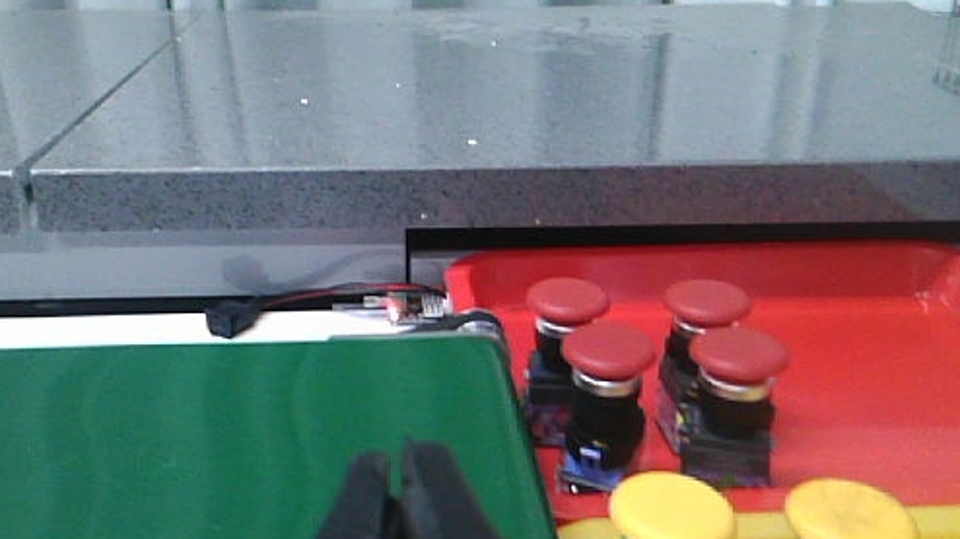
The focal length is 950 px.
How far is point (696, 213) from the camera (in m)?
0.570
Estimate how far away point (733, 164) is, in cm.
55.9
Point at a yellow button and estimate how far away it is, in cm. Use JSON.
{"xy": [665, 512], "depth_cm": 29.7}
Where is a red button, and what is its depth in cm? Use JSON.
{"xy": [605, 351], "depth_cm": 39.2}
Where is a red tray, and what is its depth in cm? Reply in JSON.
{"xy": [894, 395], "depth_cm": 49.9}
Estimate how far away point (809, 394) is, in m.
0.500
